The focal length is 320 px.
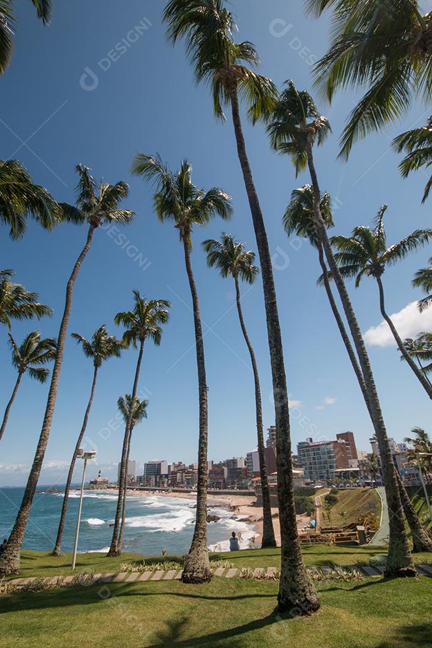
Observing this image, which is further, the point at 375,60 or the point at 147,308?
the point at 147,308

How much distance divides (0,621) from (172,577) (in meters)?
5.04

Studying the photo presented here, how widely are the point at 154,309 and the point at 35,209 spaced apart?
1135cm

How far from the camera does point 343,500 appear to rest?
5117 cm

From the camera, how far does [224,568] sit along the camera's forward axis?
413 inches

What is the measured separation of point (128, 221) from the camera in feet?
61.4

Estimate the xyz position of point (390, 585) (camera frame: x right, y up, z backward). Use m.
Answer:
(4.13, -6.21, -7.68)

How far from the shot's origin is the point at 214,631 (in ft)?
19.4

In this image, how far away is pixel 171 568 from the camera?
11156 millimetres

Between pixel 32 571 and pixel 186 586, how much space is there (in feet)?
24.0

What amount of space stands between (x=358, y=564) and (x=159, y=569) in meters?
6.53

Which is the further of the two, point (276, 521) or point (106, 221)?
point (276, 521)

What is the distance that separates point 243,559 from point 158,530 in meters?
50.6

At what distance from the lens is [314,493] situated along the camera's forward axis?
79031 millimetres

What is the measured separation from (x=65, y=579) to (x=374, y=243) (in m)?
20.4

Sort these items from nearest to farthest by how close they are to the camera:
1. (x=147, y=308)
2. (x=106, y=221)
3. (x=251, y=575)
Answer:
(x=251, y=575)
(x=106, y=221)
(x=147, y=308)

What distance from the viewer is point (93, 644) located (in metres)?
5.18

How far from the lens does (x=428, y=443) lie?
4514 cm

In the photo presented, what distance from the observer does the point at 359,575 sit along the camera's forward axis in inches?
345

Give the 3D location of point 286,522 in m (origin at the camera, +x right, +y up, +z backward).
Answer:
(1.50, -4.26, -6.91)

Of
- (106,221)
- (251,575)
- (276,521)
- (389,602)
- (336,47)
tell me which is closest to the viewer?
(389,602)

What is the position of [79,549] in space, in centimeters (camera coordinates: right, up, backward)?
(-1720, -2826, -3986)
